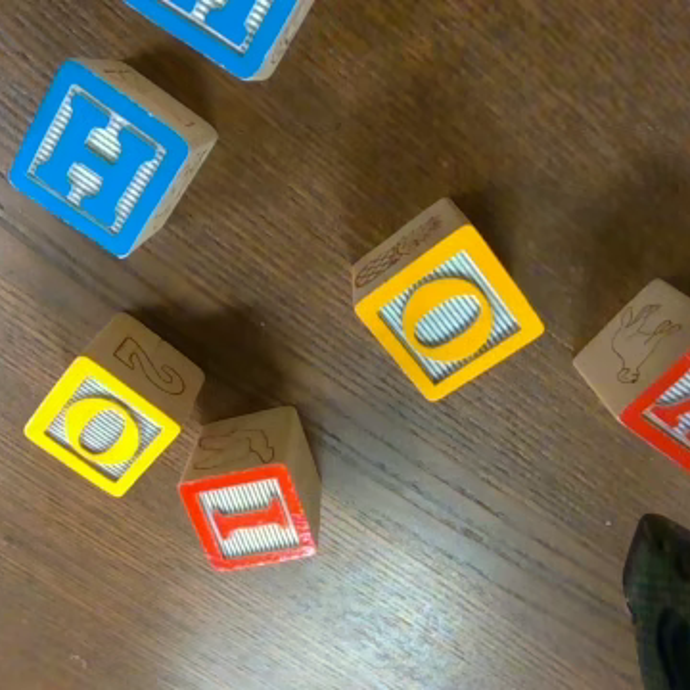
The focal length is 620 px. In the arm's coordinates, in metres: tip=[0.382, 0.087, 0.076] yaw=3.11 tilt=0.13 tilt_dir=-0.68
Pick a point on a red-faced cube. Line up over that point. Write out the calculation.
Red-faced cube: at (252, 485)
Going straight down, the gripper lands at: (309, 357)
Offset right in the picture ≈ -0.012 m
Offset up in the picture ≈ -0.023 m
Picture right, in the arm's axes = (cos(yaw), sin(yaw)) = (cos(3.11), sin(3.11)) = (-1.000, 0.032)
Picture up, in the arm's axes = (-sin(yaw), cos(yaw)) = (-0.032, -1.000)
Move = offset right × picture right + offset up × picture up = -0.012 × (-1.000, 0.032) + (-0.023) × (-0.032, -1.000) = (0.013, 0.023) m
Target = tip + move = (0.382, 0.087) + (0.013, 0.023) = (0.395, 0.110) m
Length of the move = √(0.013² + 0.023²) = 0.026 m
Lined up before the move (within 0.02 m)? 0.026 ≥ 0.02, so no
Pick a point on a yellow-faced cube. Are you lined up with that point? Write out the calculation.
Yellow-faced cube: at (443, 309)
Going straight down, the gripper lands at: (309, 357)
Offset right in the picture ≈ 0.029 m
Offset up in the picture ≈ 0.025 m
Picture right, in the arm's axes = (cos(yaw), sin(yaw)) = (cos(3.11), sin(3.11)) = (-1.000, 0.032)
Picture up, in the arm's axes = (-sin(yaw), cos(yaw)) = (-0.032, -1.000)
Move = offset right × picture right + offset up × picture up = 0.029 × (-1.000, 0.032) + 0.025 × (-0.032, -1.000) = (-0.030, -0.024) m
Target = tip + move = (0.382, 0.087) + (-0.030, -0.024) = (0.352, 0.063) m
Length of the move = √((-0.030)² + (-0.024)²) = 0.038 m
Lined up (within 0.02 m)? 0.038 ≥ 0.02, so no
